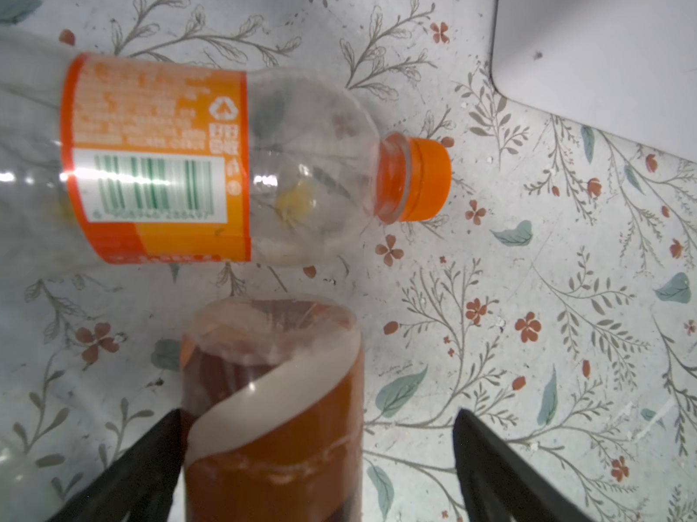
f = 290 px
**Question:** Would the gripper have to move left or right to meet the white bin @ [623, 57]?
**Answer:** The white bin @ [623, 57]? right.

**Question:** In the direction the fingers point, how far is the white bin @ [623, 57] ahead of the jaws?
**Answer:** 8.6 centimetres more.

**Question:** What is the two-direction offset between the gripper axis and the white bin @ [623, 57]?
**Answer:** Move 13.3 centimetres to the right and 10.4 centimetres up.

